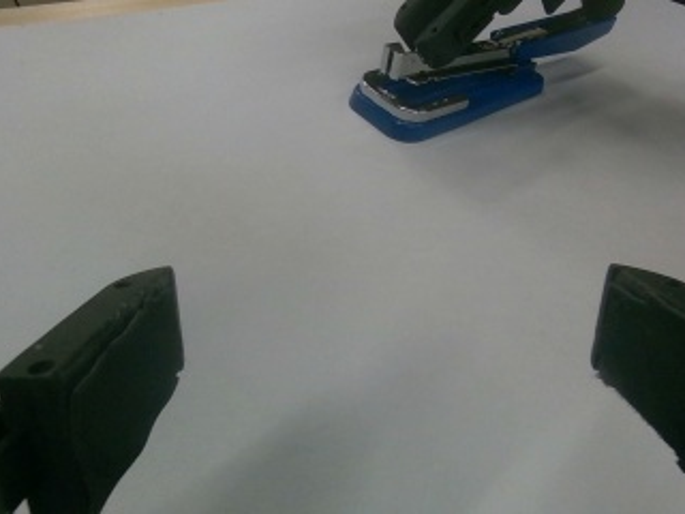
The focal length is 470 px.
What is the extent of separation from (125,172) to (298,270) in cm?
10.1

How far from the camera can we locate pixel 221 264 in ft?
0.61

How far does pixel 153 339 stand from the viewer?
3.21 inches

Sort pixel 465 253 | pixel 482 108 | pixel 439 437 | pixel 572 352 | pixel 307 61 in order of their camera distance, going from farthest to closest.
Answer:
pixel 307 61 > pixel 482 108 > pixel 465 253 > pixel 572 352 > pixel 439 437

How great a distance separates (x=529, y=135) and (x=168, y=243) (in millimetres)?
213

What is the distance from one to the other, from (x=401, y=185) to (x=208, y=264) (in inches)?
4.05

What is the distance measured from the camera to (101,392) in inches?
2.64

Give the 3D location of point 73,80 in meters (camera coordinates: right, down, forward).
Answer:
(-0.158, -0.104, 0.270)

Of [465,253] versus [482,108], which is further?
[482,108]

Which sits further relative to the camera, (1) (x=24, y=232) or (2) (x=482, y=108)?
(2) (x=482, y=108)

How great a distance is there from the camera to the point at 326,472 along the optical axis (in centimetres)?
13.5

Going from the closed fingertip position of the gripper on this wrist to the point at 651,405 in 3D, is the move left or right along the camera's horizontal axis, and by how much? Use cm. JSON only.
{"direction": "right", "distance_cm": 4.3}

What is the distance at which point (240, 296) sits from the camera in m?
0.17

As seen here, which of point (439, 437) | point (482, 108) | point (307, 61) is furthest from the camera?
point (307, 61)

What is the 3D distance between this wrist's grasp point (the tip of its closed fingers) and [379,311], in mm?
65

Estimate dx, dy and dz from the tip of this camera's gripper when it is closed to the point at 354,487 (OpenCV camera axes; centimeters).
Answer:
(-0.5, 5.8, 1.9)

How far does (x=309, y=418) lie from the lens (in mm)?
145

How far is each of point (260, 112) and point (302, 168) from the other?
0.188 ft

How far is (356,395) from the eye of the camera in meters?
0.15

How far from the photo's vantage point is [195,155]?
23.2 centimetres

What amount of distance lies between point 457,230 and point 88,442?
177mm

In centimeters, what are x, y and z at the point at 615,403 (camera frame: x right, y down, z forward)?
(9.4, 5.1, 16.0)

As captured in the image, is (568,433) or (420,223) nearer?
(568,433)

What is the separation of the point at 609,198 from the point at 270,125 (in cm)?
18.5

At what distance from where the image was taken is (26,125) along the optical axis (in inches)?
9.25

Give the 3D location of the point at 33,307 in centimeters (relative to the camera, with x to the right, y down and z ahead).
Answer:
(-11.0, 1.8, 16.3)

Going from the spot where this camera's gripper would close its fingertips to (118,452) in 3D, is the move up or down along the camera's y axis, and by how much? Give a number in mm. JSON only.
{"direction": "down", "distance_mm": 23}
